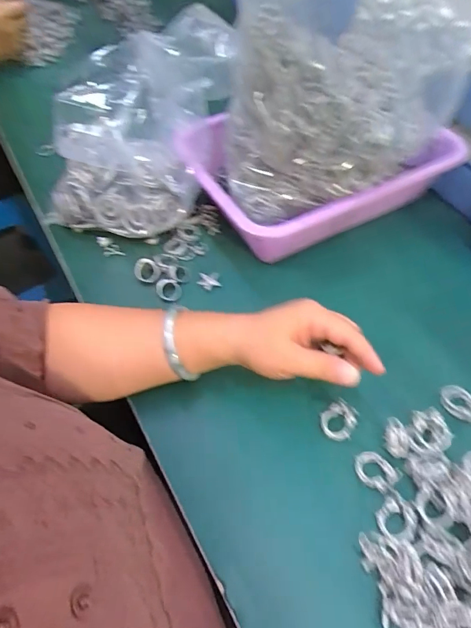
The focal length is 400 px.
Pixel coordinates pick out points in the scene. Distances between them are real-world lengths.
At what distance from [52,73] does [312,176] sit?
58.8cm

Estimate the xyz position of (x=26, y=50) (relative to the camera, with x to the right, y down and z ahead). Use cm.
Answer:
(-39.4, -49.8, 75.6)

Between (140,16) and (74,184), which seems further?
(140,16)

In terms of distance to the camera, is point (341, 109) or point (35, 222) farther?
point (35, 222)

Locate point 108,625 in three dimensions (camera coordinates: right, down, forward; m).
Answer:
(-0.062, 0.153, 0.196)

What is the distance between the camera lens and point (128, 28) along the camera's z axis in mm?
797

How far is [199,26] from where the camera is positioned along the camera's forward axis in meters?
0.633

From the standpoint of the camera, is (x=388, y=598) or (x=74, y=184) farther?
(x=74, y=184)

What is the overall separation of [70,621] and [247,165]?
0.405 metres

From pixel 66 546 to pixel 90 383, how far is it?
0.559 feet

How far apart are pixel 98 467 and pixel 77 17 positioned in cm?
93.3

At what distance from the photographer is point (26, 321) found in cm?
32.0

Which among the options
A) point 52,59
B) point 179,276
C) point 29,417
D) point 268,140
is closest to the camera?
point 29,417

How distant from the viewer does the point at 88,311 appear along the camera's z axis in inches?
14.60

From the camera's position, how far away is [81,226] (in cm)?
49.2

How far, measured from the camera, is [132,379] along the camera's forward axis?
35.7 centimetres

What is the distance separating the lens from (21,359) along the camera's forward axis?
0.303 metres

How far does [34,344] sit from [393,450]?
1.015 ft

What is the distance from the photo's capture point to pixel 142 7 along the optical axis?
821mm

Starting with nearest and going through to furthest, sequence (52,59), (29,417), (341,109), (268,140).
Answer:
(29,417)
(341,109)
(268,140)
(52,59)

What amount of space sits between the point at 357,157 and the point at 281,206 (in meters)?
0.089

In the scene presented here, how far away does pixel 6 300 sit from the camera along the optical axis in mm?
321

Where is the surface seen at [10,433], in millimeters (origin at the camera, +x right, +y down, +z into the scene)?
(-124, 66, 221)
